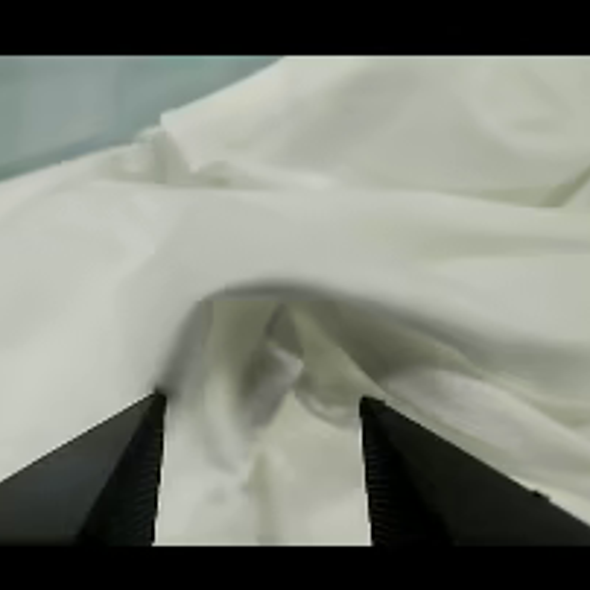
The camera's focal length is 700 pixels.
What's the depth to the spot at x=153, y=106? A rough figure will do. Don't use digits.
Two hundred seventy millimetres.
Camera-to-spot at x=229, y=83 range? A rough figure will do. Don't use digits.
Two hundred sixty-five millimetres.
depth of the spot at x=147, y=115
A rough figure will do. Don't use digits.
Two hundred seventy millimetres.
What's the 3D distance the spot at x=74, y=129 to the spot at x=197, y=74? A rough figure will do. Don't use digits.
Fifty-three millimetres.
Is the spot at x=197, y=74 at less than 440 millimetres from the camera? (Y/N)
Y.
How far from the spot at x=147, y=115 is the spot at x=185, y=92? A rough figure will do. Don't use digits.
Seventeen millimetres.
